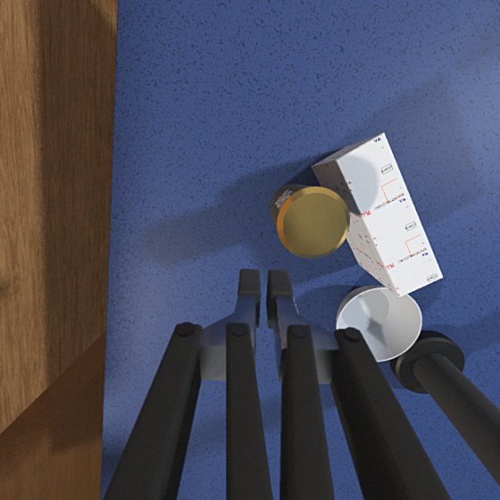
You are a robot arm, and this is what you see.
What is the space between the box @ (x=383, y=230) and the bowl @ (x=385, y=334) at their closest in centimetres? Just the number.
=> 1.3
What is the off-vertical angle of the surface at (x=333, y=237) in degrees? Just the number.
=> 90
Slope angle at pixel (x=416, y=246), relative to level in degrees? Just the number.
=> 0
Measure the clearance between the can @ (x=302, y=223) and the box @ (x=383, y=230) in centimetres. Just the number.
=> 1.5
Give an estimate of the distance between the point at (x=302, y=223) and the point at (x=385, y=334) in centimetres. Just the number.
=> 24.0
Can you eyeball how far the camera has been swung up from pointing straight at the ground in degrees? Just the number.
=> 15
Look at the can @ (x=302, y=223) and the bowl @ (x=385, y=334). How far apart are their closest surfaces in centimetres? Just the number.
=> 9.2
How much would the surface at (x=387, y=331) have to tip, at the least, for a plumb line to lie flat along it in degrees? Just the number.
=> 27
